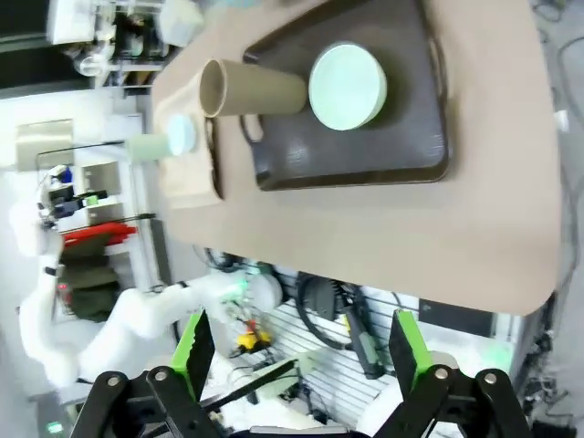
* **nearest pick (the point at <220, 128>, the point at <173, 265>):** the point at <220, 128>
* **point-to-point distance the point at <44, 127>–the point at <406, 33>:** 439.3 cm
* **d_depth(the point at <44, 127>, the point at <534, 377>):** 226.6 cm
* **the point at <266, 203>-the point at <502, 147> closer to camera:** the point at <502, 147>
